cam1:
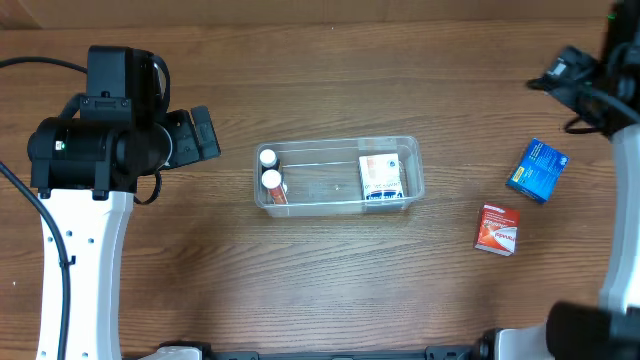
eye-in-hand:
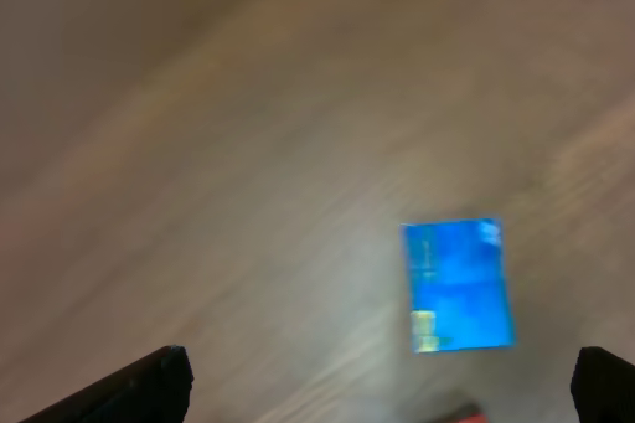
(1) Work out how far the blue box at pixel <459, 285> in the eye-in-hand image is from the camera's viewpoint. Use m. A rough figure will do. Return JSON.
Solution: {"answer_m": 0.35}
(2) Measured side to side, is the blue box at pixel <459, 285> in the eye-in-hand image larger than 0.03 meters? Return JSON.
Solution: {"answer": true}
